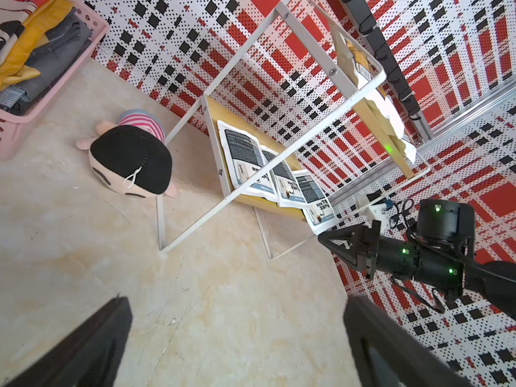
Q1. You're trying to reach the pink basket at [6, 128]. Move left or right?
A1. left

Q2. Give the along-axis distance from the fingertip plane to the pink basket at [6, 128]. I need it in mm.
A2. approx. 180 mm

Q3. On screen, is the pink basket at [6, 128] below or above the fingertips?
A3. above

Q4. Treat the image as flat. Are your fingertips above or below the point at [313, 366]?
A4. above

